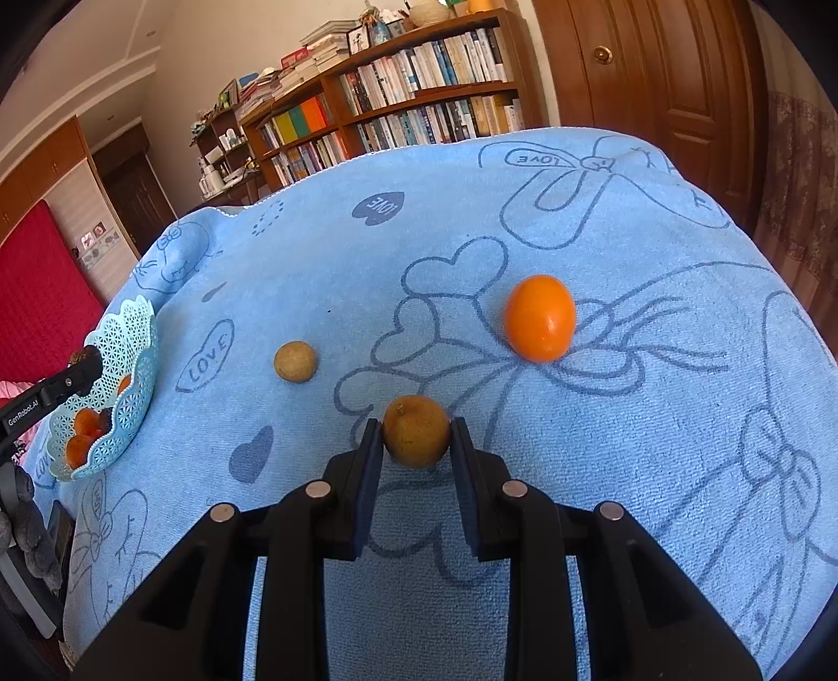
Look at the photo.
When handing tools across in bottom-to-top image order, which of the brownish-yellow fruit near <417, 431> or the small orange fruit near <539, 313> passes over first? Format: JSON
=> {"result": "the brownish-yellow fruit"}
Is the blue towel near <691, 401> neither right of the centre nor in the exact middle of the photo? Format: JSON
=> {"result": "no"}
